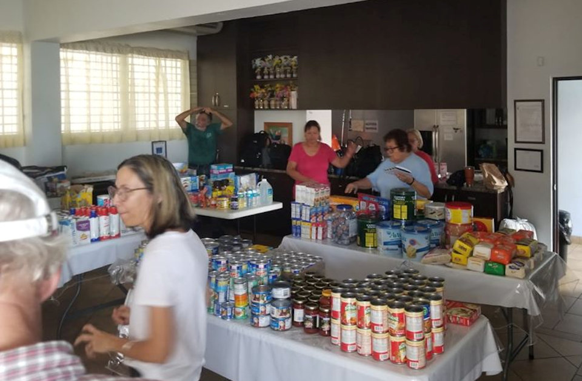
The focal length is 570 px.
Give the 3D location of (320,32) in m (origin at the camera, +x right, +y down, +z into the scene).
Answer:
(0.39, -2.08, 7.45)

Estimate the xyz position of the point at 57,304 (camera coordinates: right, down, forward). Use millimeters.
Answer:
(-2102, 1028, 5109)

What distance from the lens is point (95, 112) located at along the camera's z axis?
7523mm

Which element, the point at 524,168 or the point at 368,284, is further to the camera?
the point at 524,168

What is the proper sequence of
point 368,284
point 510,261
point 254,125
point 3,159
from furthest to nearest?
point 254,125
point 3,159
point 510,261
point 368,284

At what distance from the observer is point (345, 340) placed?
2.34 metres

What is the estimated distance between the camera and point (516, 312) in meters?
4.73

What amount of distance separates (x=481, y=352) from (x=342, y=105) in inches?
198

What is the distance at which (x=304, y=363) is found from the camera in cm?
244

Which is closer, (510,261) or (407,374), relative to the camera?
(407,374)

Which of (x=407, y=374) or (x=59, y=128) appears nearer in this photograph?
(x=407, y=374)

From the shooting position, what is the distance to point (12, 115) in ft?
20.8

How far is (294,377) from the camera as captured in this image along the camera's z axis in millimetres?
2488

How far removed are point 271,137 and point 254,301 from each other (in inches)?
239

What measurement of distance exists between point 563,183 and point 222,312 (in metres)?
5.99

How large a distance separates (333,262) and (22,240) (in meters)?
3.02

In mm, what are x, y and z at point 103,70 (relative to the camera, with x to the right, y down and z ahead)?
(-2505, -1602, 7562)

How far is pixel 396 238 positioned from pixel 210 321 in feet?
4.60

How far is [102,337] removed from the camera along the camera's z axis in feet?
6.09

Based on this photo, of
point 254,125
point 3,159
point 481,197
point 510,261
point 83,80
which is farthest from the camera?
point 254,125

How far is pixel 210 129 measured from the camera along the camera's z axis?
7.56 m

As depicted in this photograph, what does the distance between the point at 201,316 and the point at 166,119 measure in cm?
675

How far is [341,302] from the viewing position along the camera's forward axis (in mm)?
2316
